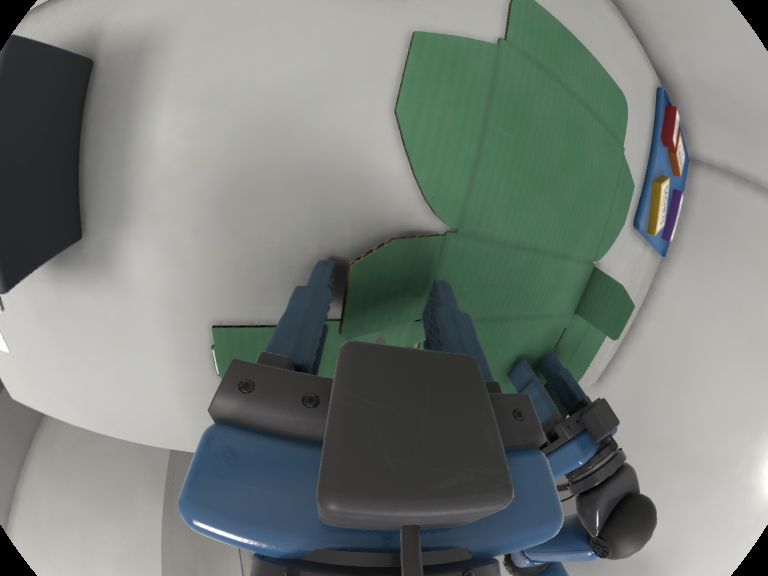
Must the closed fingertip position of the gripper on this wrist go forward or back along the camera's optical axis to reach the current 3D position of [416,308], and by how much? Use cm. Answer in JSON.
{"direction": "forward", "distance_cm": 2.5}

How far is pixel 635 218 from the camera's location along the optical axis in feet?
0.82

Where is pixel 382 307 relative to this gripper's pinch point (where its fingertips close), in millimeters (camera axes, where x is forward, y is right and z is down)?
(2, 1, 10)

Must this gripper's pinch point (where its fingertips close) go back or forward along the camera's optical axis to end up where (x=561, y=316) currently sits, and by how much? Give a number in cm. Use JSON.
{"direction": "forward", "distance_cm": 11.1}

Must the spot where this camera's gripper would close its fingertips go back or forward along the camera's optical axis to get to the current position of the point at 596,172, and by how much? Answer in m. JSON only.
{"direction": "forward", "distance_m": 0.032}

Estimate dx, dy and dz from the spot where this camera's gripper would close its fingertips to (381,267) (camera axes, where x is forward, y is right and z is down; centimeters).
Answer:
(-1.3, 0.0, -1.2)

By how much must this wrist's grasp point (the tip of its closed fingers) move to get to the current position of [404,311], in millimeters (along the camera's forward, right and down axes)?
(18, 15, 14)

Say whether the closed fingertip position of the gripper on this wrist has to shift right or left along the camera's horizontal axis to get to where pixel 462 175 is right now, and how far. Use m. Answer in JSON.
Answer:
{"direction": "right", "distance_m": 0.050}

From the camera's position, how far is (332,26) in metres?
0.09

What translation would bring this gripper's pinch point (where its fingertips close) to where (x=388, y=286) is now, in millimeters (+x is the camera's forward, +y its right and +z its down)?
(-3, 4, -2)

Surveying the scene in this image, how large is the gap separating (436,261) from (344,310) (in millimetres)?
70

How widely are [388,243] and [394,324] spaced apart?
59 millimetres

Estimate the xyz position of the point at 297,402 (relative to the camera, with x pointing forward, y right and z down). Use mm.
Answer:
(62, -22, 29)

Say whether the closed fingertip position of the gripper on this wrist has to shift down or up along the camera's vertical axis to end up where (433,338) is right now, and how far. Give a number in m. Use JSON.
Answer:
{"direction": "down", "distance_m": 0.025}

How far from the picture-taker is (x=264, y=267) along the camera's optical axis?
0.472 feet

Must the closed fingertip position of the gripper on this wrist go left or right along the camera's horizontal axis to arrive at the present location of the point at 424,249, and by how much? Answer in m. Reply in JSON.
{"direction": "right", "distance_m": 0.026}

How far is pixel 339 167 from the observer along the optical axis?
0.13 metres

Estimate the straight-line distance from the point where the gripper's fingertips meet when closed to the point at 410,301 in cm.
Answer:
2.7

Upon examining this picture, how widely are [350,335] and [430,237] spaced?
7.5 cm

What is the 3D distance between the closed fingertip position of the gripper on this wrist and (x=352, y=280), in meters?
0.03
